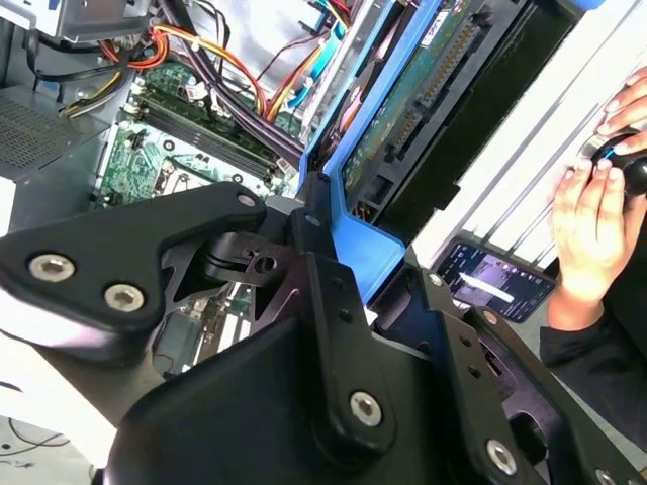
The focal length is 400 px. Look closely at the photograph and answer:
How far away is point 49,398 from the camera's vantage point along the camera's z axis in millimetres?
64

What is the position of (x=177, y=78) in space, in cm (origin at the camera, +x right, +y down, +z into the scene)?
(-13.5, -15.0, 36.8)

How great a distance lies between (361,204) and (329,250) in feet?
0.110

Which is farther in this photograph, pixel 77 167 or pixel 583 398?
pixel 583 398

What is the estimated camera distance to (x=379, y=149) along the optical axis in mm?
131

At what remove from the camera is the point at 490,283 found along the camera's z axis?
50.2 cm

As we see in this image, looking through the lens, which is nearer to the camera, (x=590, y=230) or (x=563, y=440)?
(x=563, y=440)

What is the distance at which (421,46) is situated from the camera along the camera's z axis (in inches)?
5.19

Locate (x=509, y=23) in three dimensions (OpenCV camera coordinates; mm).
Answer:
(50, -58, 105)

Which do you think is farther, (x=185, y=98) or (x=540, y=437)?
(x=185, y=98)

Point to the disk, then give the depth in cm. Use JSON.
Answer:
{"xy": [404, 112], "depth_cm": 12.3}

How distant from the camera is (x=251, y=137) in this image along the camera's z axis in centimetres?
38.7

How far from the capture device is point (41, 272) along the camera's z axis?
6.3 centimetres

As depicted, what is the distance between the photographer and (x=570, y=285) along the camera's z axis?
498 mm

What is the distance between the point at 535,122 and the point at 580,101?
1.86 inches

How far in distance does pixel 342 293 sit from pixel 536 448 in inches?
2.33

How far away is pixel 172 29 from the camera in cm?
27.5
